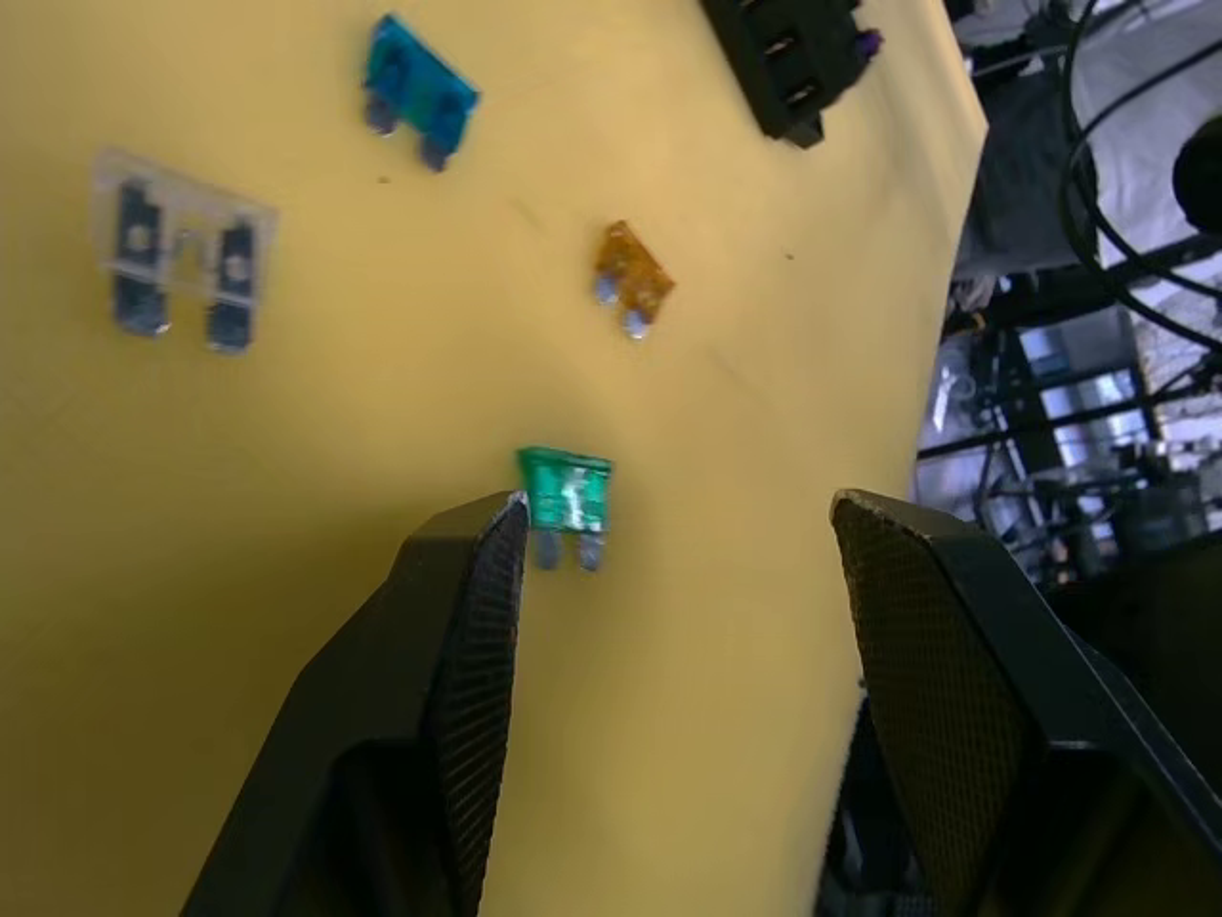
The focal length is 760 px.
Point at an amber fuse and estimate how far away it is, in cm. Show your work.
Location: (632, 276)
Edges: (600, 246), (655, 314)
Size in the image = √((655 - 600)² + (314 - 246)²) = 87 px
Actual size ≈ 1.8 cm
Depth = focal length · actual size / size in the image = 760 · 1.8 / 87 = 15.7 cm
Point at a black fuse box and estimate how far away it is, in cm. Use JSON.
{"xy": [800, 58], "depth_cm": 22.1}
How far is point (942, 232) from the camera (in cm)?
39.6
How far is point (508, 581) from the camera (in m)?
0.081
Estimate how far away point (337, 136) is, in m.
0.106
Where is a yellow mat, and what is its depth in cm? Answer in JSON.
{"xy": [266, 514], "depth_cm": 8.6}
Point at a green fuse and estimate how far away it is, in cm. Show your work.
Location: (564, 491)
Edges: (560, 559), (564, 452)
Size in the image = √((564 - 560)² + (559 - 452)²) = 107 px
Actual size ≈ 1.8 cm
Depth = focal length · actual size / size in the image = 760 · 1.8 / 107 = 12.8 cm
